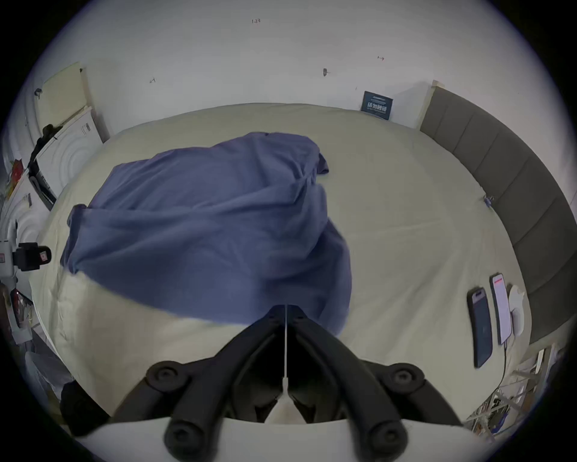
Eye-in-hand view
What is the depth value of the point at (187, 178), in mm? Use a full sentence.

From the lens, the point at (187, 178) is about 286mm away.

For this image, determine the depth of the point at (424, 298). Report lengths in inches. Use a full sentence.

Measured from the camera, the point at (424, 298) is 7.0in away.

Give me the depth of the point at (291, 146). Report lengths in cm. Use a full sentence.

The camera sees the point at (291, 146) at a depth of 29.8cm.

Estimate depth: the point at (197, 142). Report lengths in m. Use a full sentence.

From the lens, the point at (197, 142) is about 0.401m away.

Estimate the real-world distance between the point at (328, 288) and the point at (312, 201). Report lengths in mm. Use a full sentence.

The actual distance between the point at (328, 288) and the point at (312, 201) is close to 116mm.

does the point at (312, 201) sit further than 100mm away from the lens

yep

